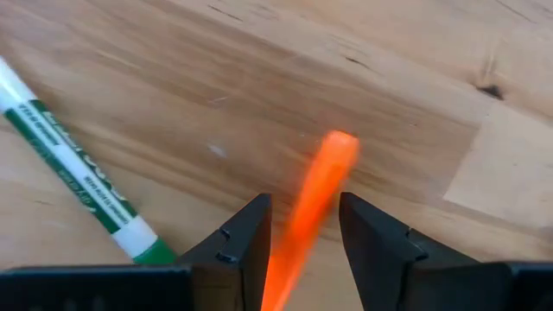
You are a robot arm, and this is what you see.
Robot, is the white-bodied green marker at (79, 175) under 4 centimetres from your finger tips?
No
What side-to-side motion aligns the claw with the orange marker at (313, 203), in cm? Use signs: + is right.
0.2
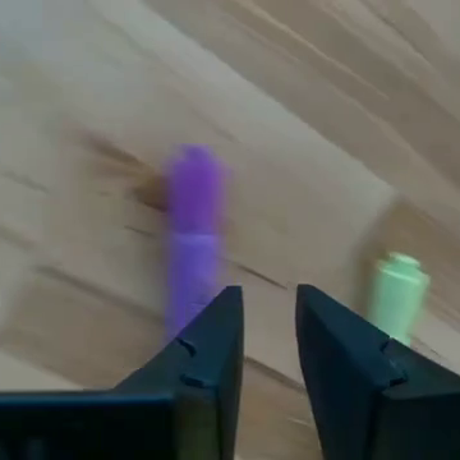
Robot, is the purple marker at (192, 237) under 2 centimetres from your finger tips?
No
